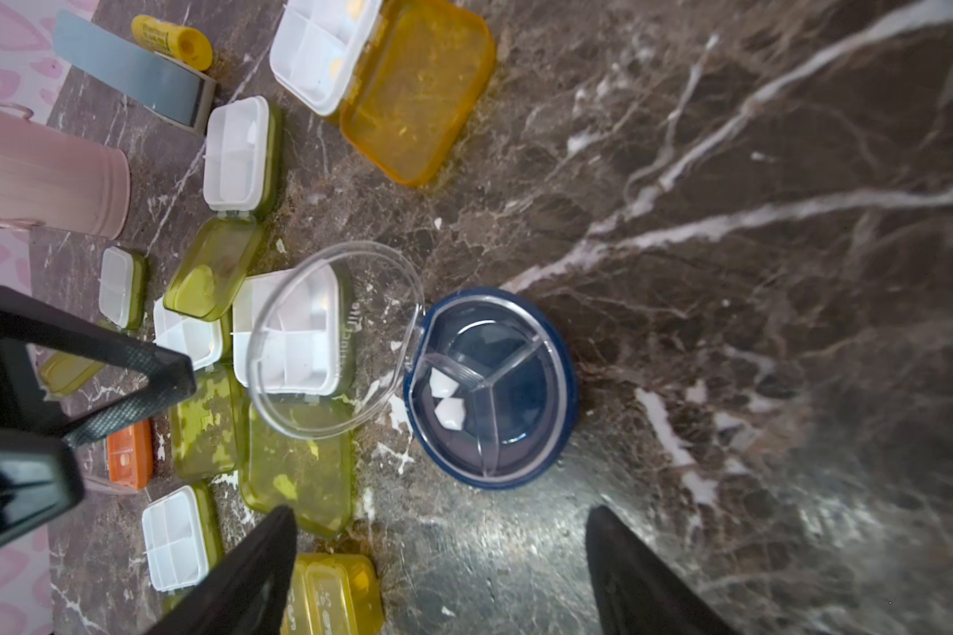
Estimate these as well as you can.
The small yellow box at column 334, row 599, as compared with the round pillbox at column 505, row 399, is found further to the left in the image.
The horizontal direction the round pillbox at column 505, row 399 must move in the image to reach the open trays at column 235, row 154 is left.
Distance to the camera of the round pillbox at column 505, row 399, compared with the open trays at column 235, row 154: closer.
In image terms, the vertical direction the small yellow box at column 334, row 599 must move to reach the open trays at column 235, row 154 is up.
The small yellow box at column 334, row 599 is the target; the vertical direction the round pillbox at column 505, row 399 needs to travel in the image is down.
